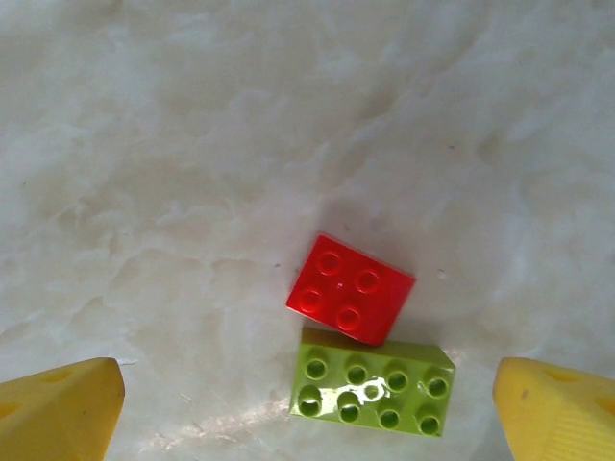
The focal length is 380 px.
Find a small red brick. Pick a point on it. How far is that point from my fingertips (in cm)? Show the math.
Where the fingertips would meet: pixel (310, 377), depth ≈ 9.3 cm
Small red brick: pixel (351, 288), depth ≈ 14.6 cm
Forward = object depth − fingertip depth = 14.6 − 9.3 = 5.3 cm
Right of the fingertips ≈ 1.6 cm
Down from the fingertips ≈ -1.5 cm
Total distance = √(forward² + right² + down²) = √(5.3² + 1.6² + (-1.5)²) = 5.7 cm
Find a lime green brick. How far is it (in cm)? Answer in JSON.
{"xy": [373, 384], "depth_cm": 15.0}
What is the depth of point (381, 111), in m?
0.16
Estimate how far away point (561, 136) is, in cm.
16.0
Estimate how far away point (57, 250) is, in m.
0.17
